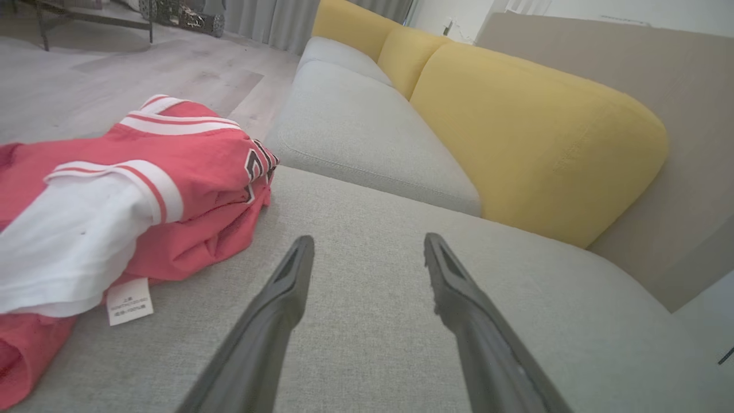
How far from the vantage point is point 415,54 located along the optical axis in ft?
5.187

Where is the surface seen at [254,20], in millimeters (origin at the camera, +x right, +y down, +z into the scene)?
(-1211, -2138, 2953)

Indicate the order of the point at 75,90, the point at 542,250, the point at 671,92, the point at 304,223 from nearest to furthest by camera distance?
the point at 304,223, the point at 542,250, the point at 671,92, the point at 75,90

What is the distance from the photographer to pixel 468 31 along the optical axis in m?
1.726

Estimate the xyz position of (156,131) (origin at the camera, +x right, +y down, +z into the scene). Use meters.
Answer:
(-0.184, -0.077, 0.240)

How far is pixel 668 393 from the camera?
31.8cm

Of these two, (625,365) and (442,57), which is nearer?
(625,365)

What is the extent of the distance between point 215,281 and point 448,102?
1.125m

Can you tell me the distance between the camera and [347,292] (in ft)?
0.882

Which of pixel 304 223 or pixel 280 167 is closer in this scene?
pixel 304 223

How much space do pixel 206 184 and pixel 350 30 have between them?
274.5cm

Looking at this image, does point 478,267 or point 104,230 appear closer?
point 104,230

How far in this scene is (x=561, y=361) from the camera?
29.5 cm

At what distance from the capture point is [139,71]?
1390mm

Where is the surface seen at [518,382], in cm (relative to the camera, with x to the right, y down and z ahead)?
(3.0, 3.3, 5.5)

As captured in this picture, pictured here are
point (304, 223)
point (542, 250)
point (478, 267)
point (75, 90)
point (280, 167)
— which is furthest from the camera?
point (75, 90)

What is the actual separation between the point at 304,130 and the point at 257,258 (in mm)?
438

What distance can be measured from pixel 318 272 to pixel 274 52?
129.60 inches

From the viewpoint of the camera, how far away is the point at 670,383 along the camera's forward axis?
334 millimetres

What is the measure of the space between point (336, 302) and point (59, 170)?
0.759ft

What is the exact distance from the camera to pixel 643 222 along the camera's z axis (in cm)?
68.6

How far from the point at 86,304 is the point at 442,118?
1.177 meters

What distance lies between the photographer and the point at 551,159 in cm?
62.7
